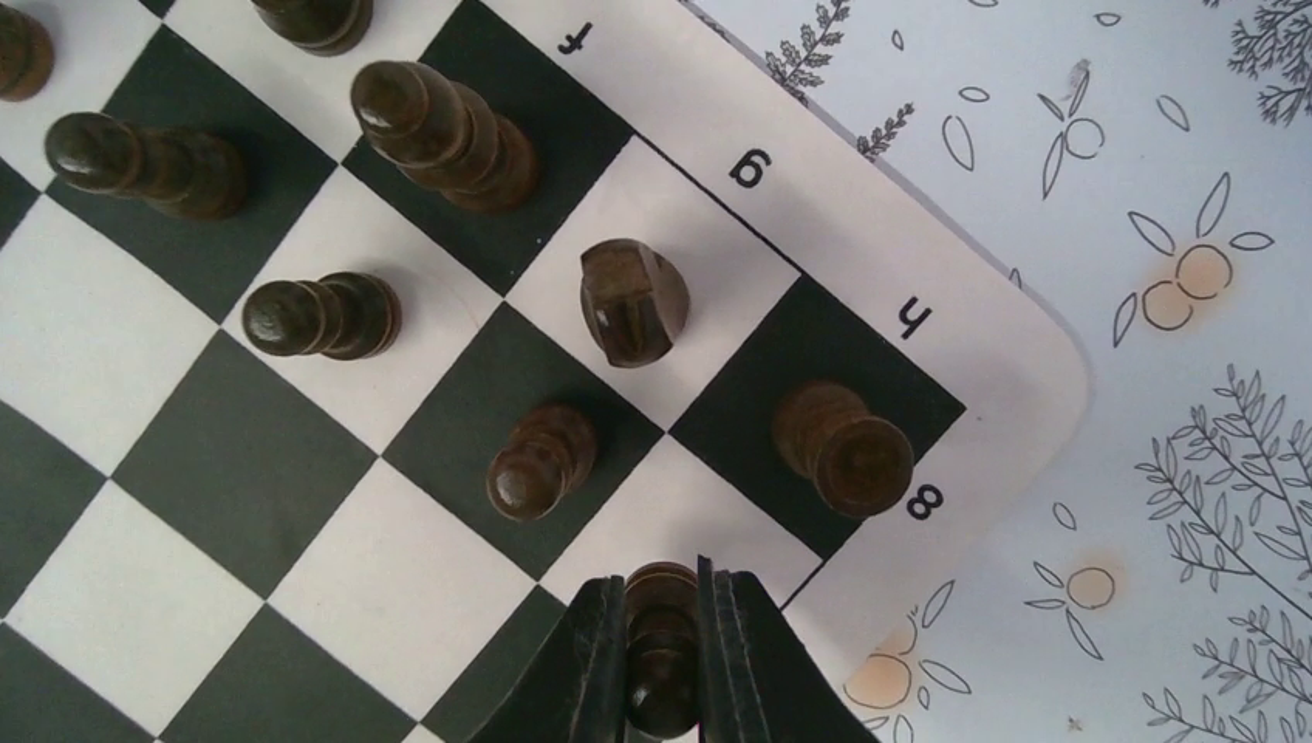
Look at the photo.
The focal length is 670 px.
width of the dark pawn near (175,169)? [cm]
1.1 centimetres

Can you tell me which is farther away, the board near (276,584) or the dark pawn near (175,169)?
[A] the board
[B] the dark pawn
[A] the board

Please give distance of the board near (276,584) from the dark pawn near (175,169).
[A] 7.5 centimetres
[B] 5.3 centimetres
[A] 7.5 centimetres

